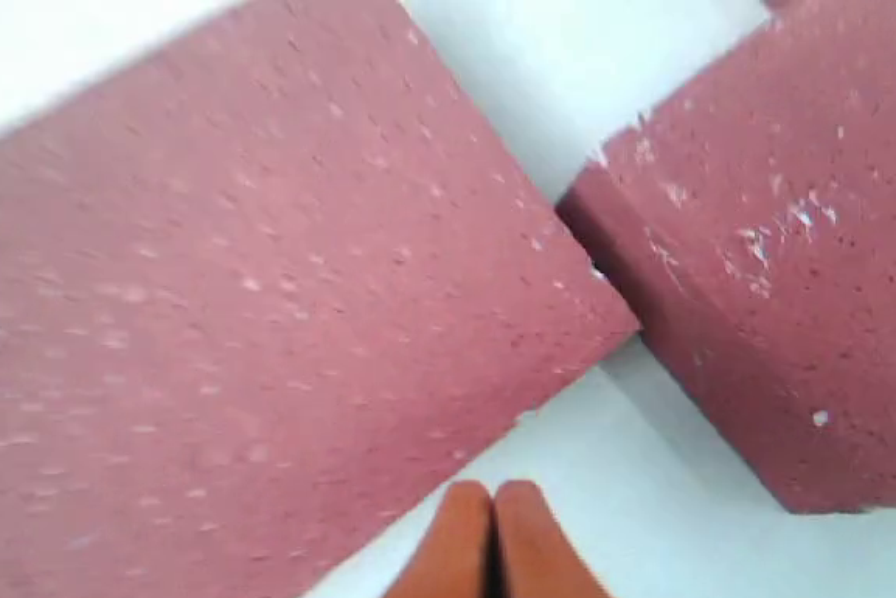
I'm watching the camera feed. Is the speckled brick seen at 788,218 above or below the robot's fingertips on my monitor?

In the picture, the speckled brick seen at 788,218 is above the robot's fingertips.

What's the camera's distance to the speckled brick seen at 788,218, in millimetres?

Somewhere near 204mm.

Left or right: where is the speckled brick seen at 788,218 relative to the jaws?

Going by the photo, right.

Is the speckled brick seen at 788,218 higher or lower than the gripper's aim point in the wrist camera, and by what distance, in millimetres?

Jog 30mm up.

